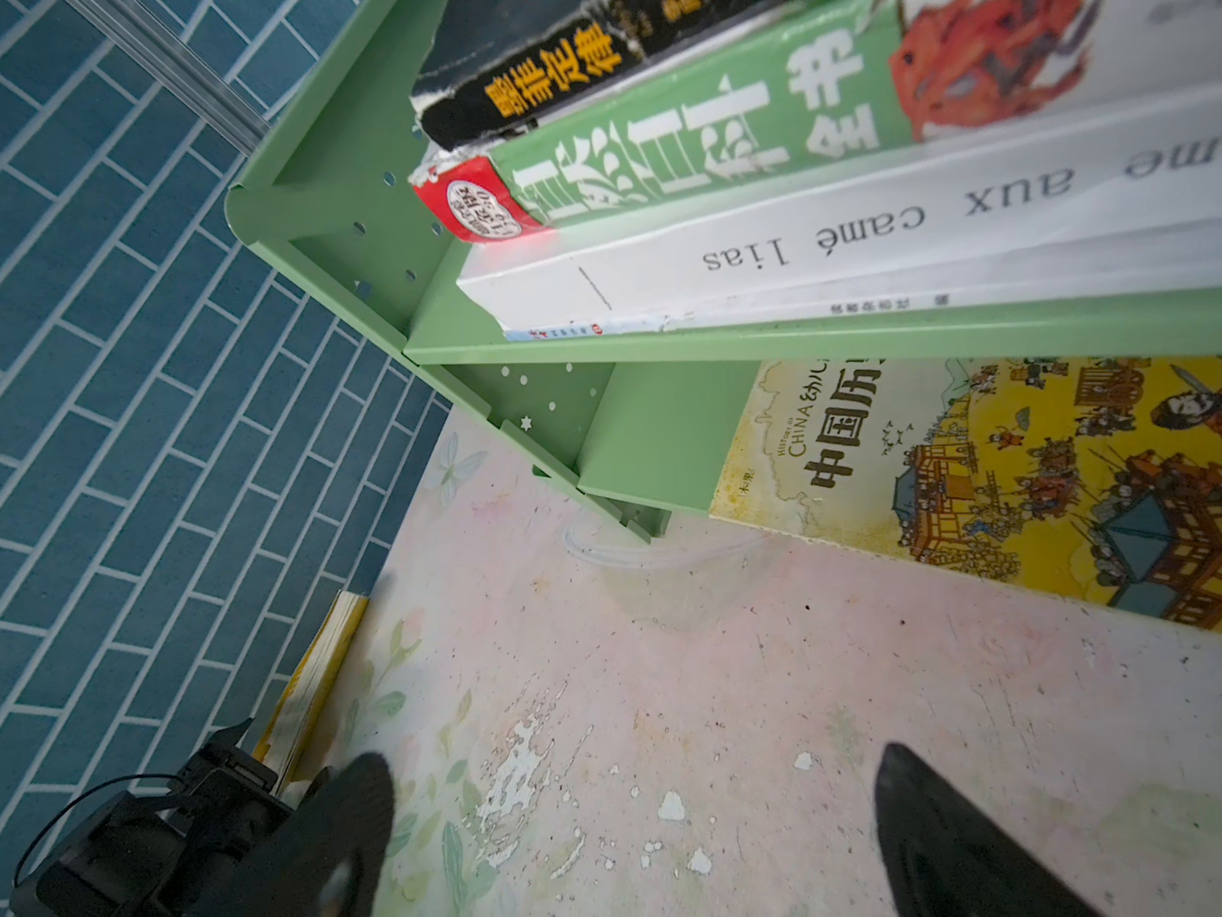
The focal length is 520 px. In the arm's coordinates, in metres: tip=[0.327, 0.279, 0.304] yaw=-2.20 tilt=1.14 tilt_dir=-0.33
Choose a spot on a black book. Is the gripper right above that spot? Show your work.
Black book: pixel (516, 55)
Going straight down, the gripper lands at: (889, 820)
Error right in the image ≈ 0.015 m, ignoring height (the point only appears left of the landing spot because of the viewpoint)
Error up in the image ≈ 0.124 m
Image right, in the arm's axes = (cos(yaw), sin(yaw)) = (cos(-2.20), sin(-2.20)) = (-0.589, -0.808)
Image up, in the arm's axes = (-sin(yaw), cos(yaw)) = (0.808, -0.589)
Move = error right × image right + error up × image up = 0.015 × (-0.589, -0.808) + 0.124 × (0.808, -0.589) = (0.091, -0.085) m
New position = tip + move = (0.327, 0.279) + (0.091, -0.085) = (0.418, 0.194) m
Length of the move = √(0.091² + (-0.085)²) = 0.125 m
Lined up (within 0.02 m)? 0.125 ≥ 0.02, so no
